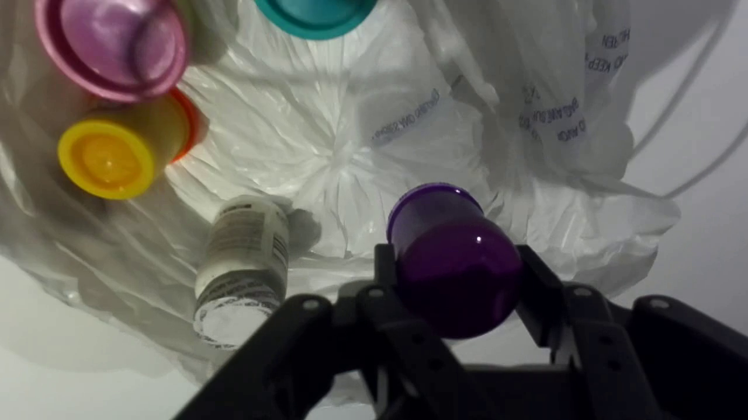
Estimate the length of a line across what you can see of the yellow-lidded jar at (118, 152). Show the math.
True size ≈ 6.4 cm
Edges: (62, 166), (194, 134)
Size in pixels = sqrt((194 - 62)^2 + (166 - 134)^2) = 136 px
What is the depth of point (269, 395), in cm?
8.6
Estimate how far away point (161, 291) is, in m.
0.23
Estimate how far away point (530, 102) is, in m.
0.21
